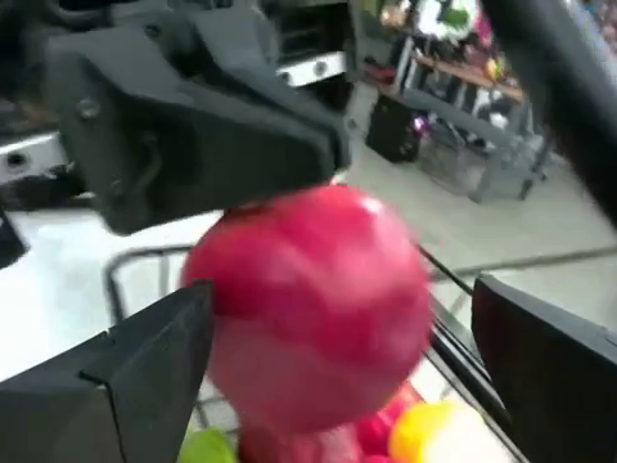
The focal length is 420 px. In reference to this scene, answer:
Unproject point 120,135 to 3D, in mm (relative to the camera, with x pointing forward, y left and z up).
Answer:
(122, 54, 28)

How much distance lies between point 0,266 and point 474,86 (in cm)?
371.6

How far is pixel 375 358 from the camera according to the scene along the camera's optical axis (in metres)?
0.106

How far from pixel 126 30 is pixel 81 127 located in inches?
1.19

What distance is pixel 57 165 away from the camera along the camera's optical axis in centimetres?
12.8

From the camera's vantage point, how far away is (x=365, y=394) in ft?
0.363

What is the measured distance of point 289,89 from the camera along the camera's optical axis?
0.347ft

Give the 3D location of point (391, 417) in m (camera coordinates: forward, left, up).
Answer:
(0.258, -0.051, -0.114)

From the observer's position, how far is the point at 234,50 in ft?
0.420

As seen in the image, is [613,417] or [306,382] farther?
[306,382]

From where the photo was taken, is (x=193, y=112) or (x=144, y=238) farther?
(x=144, y=238)

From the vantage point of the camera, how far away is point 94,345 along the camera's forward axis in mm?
71

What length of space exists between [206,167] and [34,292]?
336 millimetres

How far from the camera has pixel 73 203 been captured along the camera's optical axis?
0.489 meters

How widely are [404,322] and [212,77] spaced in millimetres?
87

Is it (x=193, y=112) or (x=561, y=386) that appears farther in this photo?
(x=193, y=112)

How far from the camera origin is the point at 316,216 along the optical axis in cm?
10.9
